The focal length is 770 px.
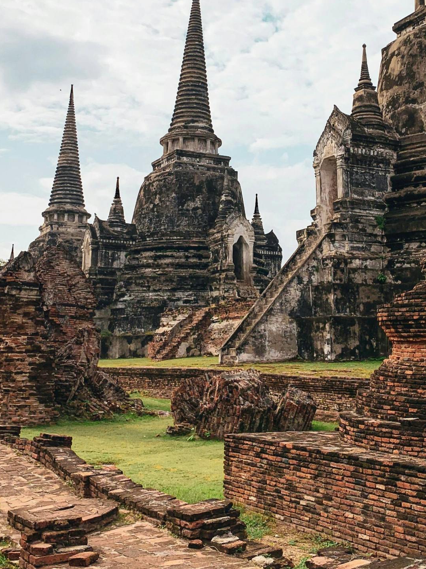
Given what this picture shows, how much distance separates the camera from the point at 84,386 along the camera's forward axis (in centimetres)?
1767

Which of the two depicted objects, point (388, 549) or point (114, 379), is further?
point (114, 379)

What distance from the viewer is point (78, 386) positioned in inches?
689

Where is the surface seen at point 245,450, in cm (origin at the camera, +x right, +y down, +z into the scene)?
(36, 172, 827)

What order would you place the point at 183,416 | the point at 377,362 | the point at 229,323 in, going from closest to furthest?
the point at 183,416 → the point at 377,362 → the point at 229,323

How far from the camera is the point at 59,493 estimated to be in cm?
937

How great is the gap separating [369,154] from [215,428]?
8915 millimetres

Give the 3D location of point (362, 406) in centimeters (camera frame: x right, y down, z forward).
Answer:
(152, 123, 790)

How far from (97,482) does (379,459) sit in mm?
3740

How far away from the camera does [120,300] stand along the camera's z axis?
3192 centimetres

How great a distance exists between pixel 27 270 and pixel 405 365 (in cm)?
1067

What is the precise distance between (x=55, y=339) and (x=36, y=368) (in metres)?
3.22

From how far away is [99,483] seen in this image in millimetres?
8922

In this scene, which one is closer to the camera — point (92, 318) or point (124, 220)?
point (92, 318)

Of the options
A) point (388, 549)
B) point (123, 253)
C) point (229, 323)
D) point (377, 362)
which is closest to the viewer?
point (388, 549)

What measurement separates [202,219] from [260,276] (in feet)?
11.9

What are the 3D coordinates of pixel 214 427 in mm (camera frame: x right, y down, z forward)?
(37, 2351, 13186)

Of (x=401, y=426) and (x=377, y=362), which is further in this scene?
(x=377, y=362)

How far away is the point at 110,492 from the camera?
340 inches

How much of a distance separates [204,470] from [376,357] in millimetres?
8421

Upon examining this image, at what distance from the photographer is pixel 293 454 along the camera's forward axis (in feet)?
24.7

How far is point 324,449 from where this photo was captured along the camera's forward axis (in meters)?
7.12

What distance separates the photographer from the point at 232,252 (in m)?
30.0
